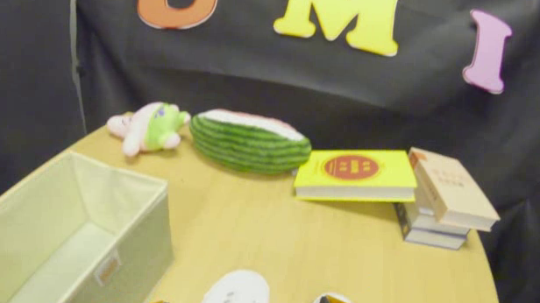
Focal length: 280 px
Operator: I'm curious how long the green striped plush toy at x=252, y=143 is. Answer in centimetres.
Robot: 28.6 cm, roughly.
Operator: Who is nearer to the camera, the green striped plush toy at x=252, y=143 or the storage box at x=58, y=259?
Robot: The storage box is nearer the lens.
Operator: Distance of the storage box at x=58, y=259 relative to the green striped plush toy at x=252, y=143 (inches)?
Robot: Around 18.6 in.
